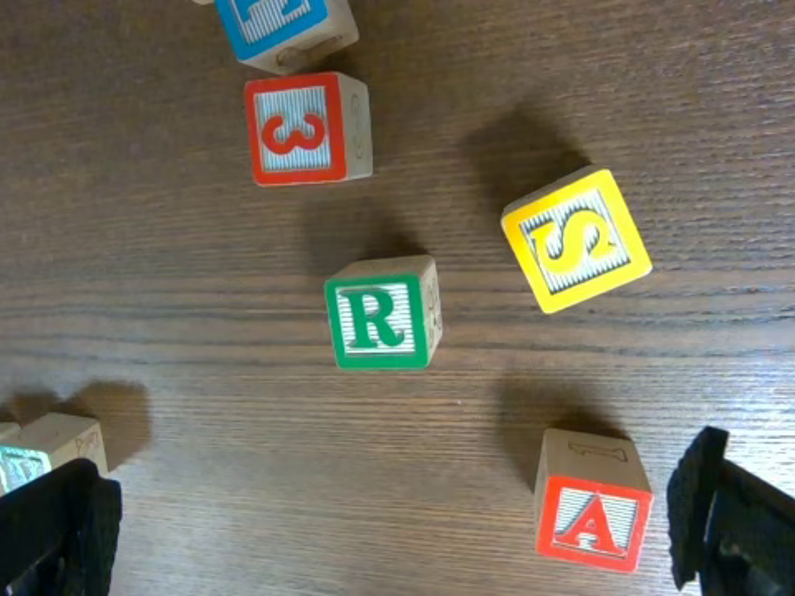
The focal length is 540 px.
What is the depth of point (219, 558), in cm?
25.3
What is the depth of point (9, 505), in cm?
7.1
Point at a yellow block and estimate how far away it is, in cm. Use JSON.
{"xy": [572, 232], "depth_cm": 14.4}
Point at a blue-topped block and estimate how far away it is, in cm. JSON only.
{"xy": [284, 32], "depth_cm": 15.1}
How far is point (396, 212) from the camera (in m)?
0.187
